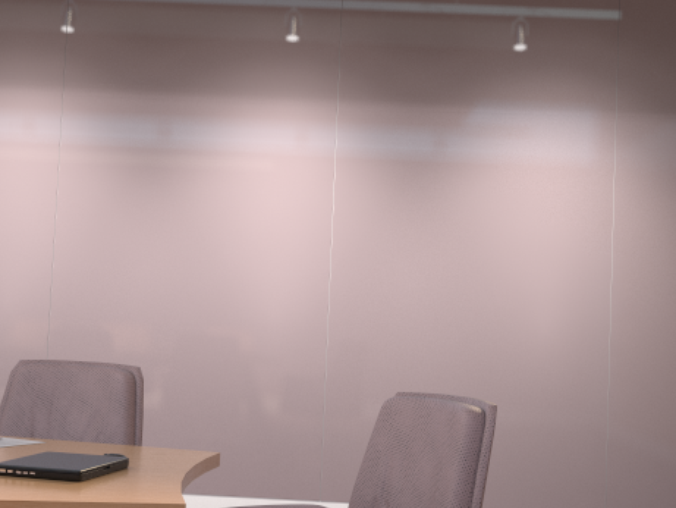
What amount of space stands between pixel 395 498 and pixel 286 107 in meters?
4.04

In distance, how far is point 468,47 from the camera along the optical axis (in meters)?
7.33

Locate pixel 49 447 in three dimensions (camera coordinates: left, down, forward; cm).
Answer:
(81, 54, 364)

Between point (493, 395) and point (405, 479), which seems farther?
point (493, 395)

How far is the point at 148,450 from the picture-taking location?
3.70m

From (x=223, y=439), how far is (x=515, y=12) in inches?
114

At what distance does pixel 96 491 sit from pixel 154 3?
4.89 m

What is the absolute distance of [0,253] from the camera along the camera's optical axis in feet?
23.7

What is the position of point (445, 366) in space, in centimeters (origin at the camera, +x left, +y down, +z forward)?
(-59, 62, 725)

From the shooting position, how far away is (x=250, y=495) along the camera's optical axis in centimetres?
720

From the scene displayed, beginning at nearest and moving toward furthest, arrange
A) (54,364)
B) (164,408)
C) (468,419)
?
(468,419), (54,364), (164,408)

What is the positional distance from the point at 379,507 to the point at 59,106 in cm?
432

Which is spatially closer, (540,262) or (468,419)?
(468,419)

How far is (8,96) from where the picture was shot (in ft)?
23.8

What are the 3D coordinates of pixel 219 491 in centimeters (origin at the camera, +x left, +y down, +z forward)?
(66, 130, 720)

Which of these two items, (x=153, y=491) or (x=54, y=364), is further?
(x=54, y=364)

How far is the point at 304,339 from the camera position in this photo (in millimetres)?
7240

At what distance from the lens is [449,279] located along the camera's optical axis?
7.27 m

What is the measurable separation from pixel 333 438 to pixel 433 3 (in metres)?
2.49

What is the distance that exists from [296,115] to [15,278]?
1826mm

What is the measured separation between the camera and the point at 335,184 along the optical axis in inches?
287

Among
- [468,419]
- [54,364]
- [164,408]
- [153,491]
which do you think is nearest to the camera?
[153,491]

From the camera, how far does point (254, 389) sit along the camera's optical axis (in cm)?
722
